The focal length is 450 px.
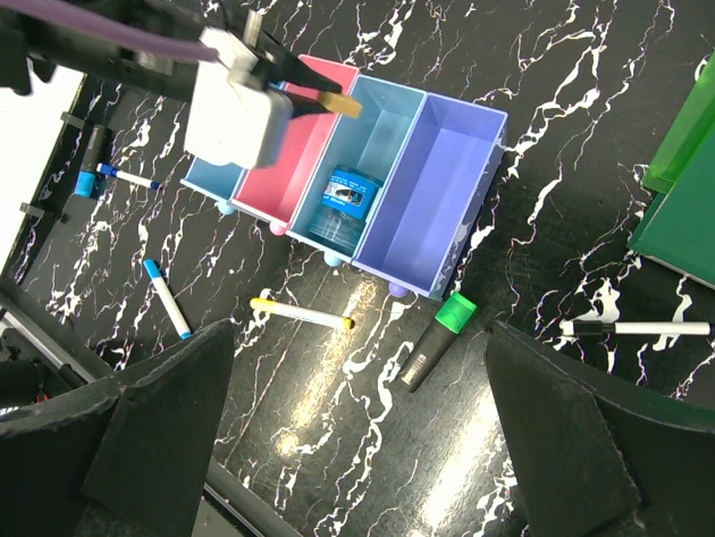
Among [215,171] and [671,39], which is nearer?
[671,39]

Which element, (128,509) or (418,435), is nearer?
(128,509)

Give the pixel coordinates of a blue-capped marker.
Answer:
(165, 296)

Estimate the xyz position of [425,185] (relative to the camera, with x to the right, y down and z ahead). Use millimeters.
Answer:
(69, -84, 454)

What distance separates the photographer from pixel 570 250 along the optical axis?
0.40 meters

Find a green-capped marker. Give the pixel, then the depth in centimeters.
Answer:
[439,337], 41.9 centimeters

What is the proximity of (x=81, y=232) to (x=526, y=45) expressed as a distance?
62.5cm

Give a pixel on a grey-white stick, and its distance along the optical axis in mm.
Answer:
(634, 328), 368 mm

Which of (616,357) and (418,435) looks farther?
(418,435)

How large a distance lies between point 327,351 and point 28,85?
0.33m

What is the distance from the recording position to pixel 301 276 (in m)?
0.50

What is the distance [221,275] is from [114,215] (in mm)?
212

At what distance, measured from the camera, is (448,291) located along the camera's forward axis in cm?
43.6

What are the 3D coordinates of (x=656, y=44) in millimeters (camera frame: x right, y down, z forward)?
(271, -202, 398)

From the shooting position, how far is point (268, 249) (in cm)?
51.9

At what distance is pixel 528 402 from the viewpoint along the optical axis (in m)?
0.11

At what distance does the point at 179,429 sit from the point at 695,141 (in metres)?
0.45

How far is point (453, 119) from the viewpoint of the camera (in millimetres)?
423

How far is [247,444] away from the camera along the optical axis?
0.49 metres

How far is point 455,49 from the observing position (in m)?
0.47

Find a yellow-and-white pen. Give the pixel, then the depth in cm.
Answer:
(302, 312), 48.5 cm
